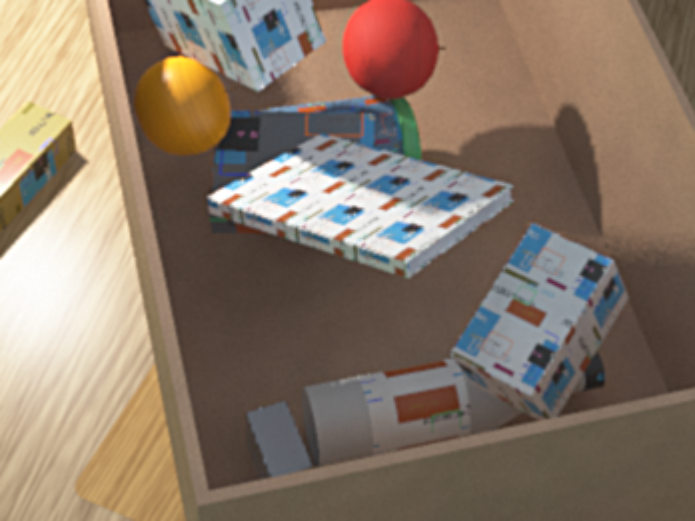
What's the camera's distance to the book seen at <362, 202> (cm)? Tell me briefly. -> 93.2cm or so.
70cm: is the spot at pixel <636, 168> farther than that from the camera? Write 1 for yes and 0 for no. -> 1
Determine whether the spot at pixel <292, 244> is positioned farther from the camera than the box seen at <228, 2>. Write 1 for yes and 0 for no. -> 1
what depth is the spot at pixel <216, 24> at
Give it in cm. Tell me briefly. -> 94.8cm or so.
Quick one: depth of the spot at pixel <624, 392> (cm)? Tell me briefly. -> Depth: 106.0cm.
